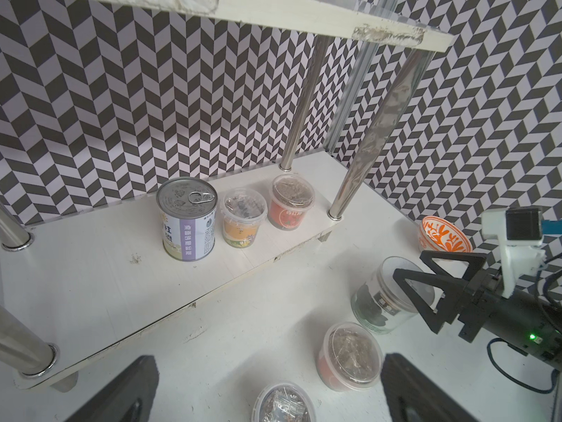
the orange tub seen at (291, 201) separation from fingertips: 29.8 centimetres.
the white-lidded jar seen at (386, 296) offset from gripper (L/R): Right 18.9 centimetres.
fingers to the white-lidded jar seen at (386, 296) forward along the tool axis: 20.8 centimetres.
the yellow tub seen at (243, 217) distance to camera: 33.1 centimetres.
the silver can seen at (186, 219) fingertip range: 21.4 centimetres.
